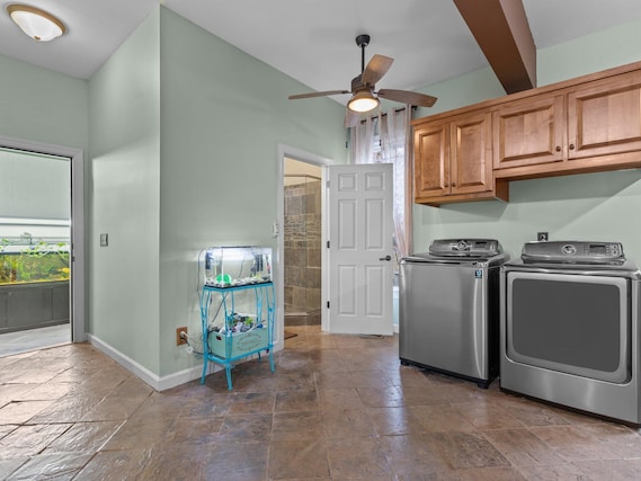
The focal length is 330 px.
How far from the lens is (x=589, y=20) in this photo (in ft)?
8.61

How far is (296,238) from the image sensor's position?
4.81m

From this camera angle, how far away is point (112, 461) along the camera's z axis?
1.64 m

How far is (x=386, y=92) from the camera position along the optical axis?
2.64 meters

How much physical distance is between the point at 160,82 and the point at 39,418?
238 centimetres

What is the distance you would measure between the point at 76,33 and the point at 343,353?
3660 millimetres

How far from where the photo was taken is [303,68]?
3337 millimetres

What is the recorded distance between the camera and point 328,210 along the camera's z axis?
13.1 ft

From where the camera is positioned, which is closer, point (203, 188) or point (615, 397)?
point (615, 397)

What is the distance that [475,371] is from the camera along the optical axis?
2.49 m

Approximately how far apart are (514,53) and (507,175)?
886 mm

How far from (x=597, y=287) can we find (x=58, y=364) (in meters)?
4.21

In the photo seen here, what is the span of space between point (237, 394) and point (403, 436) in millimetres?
1172

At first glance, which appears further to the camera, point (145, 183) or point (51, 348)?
point (51, 348)

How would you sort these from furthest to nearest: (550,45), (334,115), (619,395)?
1. (334,115)
2. (550,45)
3. (619,395)

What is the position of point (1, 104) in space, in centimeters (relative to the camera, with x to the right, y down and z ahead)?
(-293, -125, 298)

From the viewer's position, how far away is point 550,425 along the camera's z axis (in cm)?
200

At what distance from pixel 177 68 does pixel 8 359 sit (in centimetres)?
306

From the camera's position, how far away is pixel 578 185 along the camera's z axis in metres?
2.79

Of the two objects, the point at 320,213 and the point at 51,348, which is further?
the point at 320,213

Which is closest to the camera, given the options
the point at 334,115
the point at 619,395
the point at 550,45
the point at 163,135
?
the point at 619,395

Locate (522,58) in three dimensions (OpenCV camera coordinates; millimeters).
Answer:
(1489, -1351, 2462)

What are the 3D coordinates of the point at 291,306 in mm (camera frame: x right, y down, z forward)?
(-435, 972, 4818)
